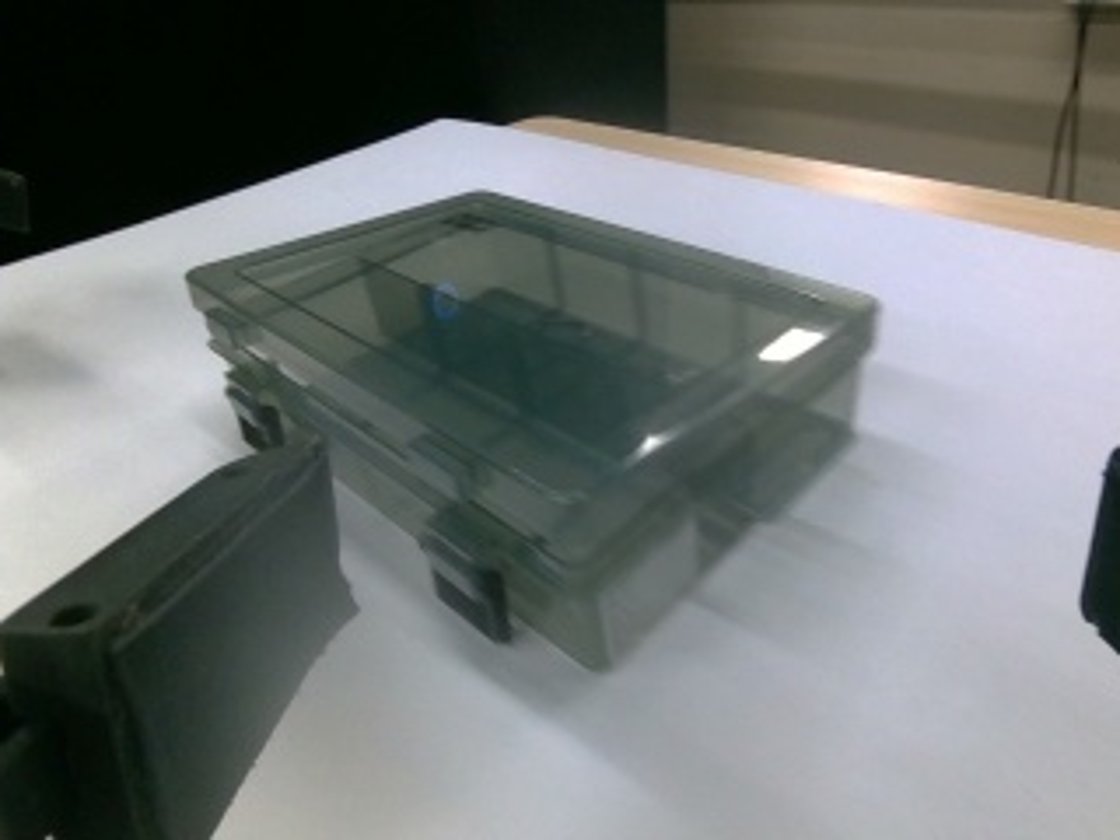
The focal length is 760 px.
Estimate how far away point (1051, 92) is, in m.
1.30
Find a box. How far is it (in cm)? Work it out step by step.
Location: (547, 369)
Edge pixels: (209, 340), (794, 498)
Span in the image = √((794 − 209)² + (498 − 340)²) = 606 px
Actual span ≈ 20.7 cm
Distance from the camera = focal length × actual span ÷ span in the image = 760 × 20.7 ÷ 606 = 26.0 cm
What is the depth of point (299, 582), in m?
0.08
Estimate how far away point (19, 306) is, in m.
0.40
